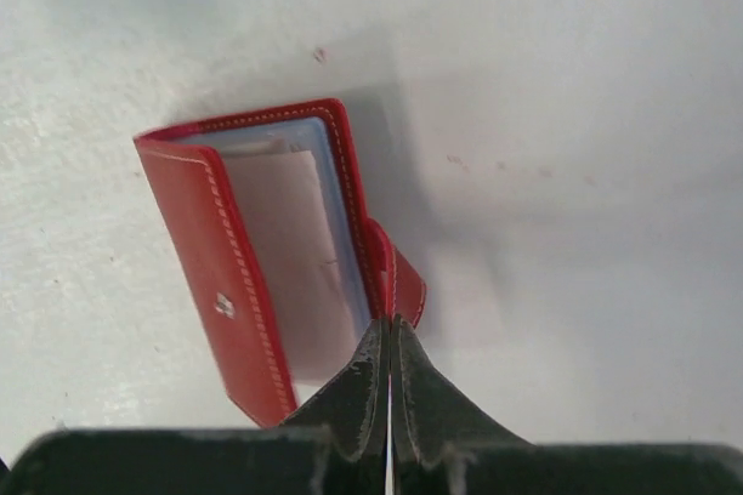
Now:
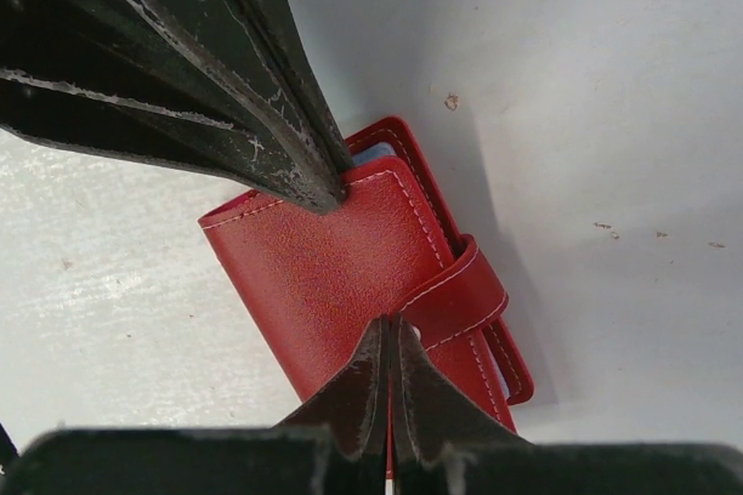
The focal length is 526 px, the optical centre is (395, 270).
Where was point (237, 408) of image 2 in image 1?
[160, 342]
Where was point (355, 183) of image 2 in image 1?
moved
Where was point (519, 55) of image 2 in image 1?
[371, 13]
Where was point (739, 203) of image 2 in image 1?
[559, 136]
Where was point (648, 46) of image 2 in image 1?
[474, 5]
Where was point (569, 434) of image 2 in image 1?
[446, 346]
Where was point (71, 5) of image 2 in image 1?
moved
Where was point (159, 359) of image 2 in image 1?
[86, 301]
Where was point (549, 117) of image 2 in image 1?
[401, 66]
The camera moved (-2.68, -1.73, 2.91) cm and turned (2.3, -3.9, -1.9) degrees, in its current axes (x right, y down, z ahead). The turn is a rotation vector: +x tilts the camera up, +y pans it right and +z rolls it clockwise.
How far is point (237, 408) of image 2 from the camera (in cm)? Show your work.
Same point in image 1: (160, 342)
Lens distortion: small
With the camera's turn undone = (160, 342) rotated by (-2.3, 3.9, 1.9) degrees = (198, 354)
Disparity in y = 354 - 408 = -54 px
Pixels from centre = 354 - 270 = 84 px
Depth = (focal length · move down - pixels from centre · move ahead) / disparity = (526 · (-1.73) - 84 · 2.91) / (-54) = (-909.98 - 244.44) / (-54) = -1154.42 / (-54) = 21.4 cm
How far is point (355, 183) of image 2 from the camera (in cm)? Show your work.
Same point in image 1: it moved, so can't triangulate
Depth ≈ 13.8 cm
